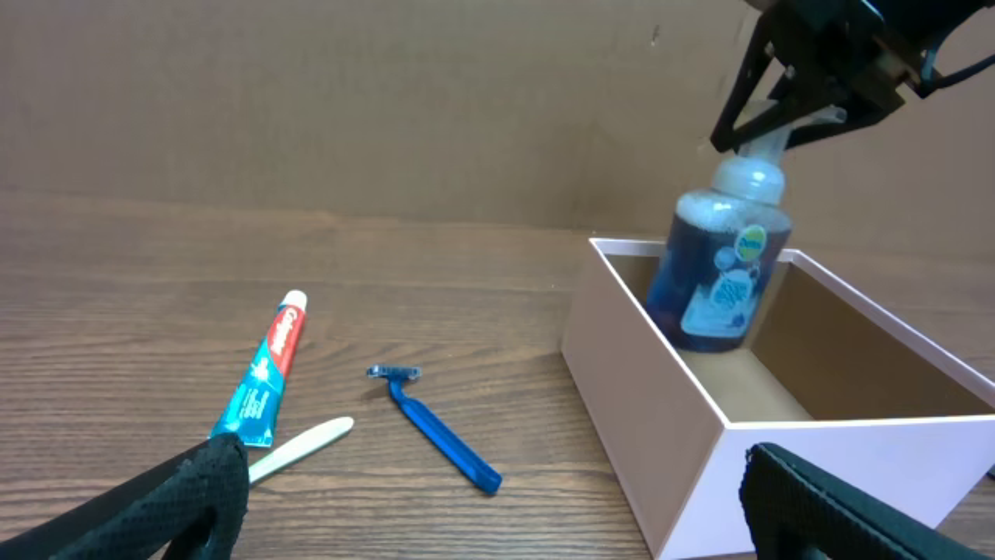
Suppose a gust pushed the blue razor @ (398, 374) leftward in the camera's view. Would that bring it nearer to the toothpaste tube @ (246, 419) side to side?
yes
If a person described the toothpaste tube @ (246, 419) as being to the left of the blue razor @ (398, 374) here, did they make an error?
no
